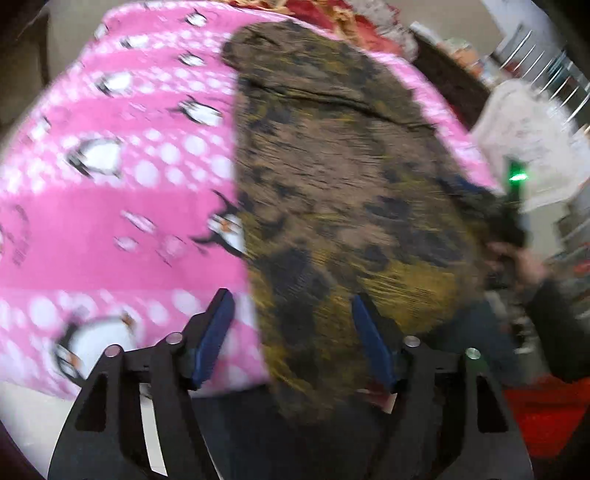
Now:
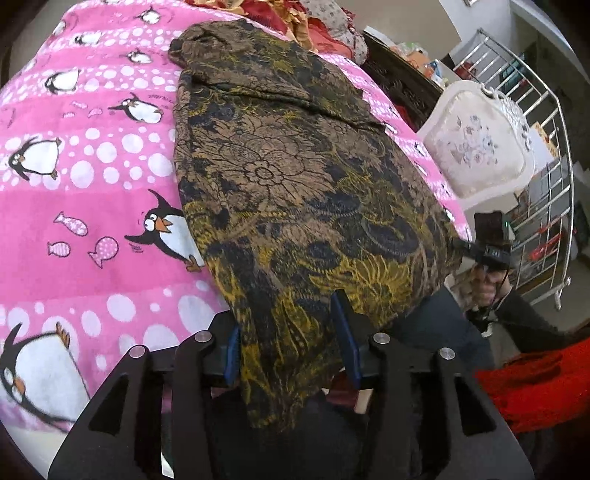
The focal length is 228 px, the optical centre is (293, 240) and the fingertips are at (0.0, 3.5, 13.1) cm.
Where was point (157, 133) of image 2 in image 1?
[218, 135]
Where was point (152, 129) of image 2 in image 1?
[213, 131]
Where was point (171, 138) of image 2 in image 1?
[233, 141]
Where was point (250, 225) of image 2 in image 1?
[308, 227]
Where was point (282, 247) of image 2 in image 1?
[338, 249]
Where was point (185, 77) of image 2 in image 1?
[243, 82]
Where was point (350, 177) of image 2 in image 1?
[403, 182]
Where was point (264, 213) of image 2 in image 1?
[321, 216]
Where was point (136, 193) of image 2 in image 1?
[201, 194]
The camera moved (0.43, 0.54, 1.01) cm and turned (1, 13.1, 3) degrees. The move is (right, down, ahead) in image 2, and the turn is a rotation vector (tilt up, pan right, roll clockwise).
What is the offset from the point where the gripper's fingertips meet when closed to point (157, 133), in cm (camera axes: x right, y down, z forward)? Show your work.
Same point in image 1: (218, 135)
Lens distortion: too large to triangulate
Depth by eye ≈ 15.7 cm
Right of the camera ≈ -12.0 cm
Down from the camera ≈ -9.4 cm
Offset = (right, down, depth) − fingertips = (-12.0, -9.4, 15.7) − (0.0, 3.5, 13.1) = (-12.0, -12.9, 2.6) cm
Between the fingers? no
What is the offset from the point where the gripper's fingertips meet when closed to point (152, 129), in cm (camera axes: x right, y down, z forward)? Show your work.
Same point in image 1: (213, 131)
Lens distortion: too large to triangulate
Depth by eye ≈ 15.6 cm
Right of the camera ≈ -12.6 cm
Down from the camera ≈ -9.9 cm
Offset = (right, down, depth) − fingertips = (-12.6, -9.9, 15.6) − (0.0, 3.5, 13.1) = (-12.6, -13.4, 2.5) cm
Between the fingers? no
